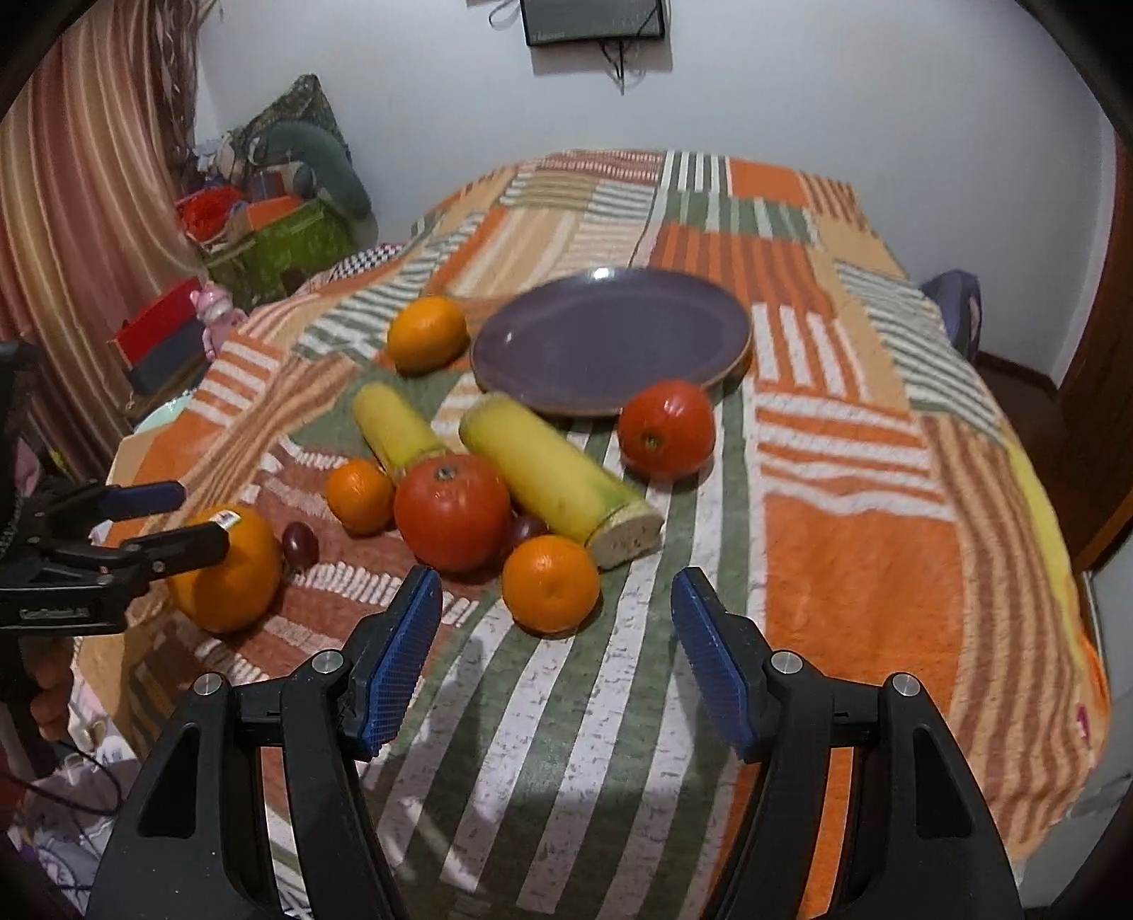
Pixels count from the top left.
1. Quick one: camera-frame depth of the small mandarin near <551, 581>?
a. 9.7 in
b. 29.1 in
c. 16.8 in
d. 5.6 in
d
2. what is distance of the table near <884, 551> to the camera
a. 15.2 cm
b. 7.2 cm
a
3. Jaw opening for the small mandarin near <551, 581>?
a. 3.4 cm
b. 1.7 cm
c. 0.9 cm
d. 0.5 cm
a
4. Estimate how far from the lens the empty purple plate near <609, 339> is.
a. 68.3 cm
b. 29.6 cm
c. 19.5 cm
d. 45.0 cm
b
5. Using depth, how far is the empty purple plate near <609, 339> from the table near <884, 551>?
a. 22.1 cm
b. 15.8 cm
a
